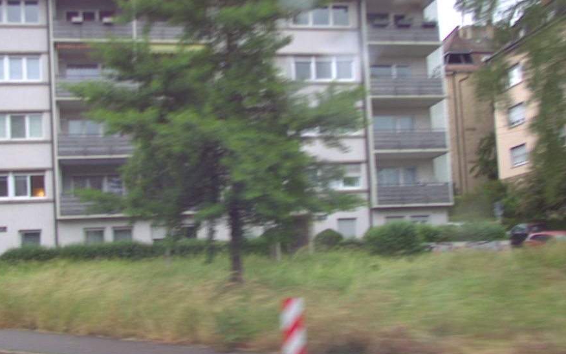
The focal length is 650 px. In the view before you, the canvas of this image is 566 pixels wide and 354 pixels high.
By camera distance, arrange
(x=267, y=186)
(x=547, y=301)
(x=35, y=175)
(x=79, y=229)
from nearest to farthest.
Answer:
(x=547, y=301)
(x=267, y=186)
(x=79, y=229)
(x=35, y=175)

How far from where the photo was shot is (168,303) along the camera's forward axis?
1097 cm

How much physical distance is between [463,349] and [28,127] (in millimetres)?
27042

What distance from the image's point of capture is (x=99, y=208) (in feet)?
99.8

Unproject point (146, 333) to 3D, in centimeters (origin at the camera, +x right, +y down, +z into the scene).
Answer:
(-211, 235, 969)

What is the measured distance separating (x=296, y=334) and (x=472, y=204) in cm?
4620

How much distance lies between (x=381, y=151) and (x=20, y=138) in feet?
61.4

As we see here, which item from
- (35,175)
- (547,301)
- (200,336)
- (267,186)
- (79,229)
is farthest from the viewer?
(35,175)

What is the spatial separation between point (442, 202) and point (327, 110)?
73.9 feet

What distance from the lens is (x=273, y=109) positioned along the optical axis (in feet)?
49.4

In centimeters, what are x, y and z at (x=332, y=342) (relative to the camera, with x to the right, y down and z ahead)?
(68, 224, 901)

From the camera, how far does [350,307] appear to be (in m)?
9.56

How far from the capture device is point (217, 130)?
45.6ft

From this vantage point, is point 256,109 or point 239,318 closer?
point 239,318

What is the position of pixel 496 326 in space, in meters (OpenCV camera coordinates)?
(2.94, 2.03, 9.31)

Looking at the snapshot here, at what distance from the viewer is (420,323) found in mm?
8786

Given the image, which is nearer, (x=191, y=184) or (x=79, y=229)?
(x=191, y=184)

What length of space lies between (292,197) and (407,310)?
4.72m

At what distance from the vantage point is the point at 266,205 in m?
14.3

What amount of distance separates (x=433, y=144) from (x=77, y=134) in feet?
60.7

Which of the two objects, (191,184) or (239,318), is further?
(191,184)

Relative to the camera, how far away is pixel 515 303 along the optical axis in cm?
1074

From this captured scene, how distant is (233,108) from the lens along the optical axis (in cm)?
1321
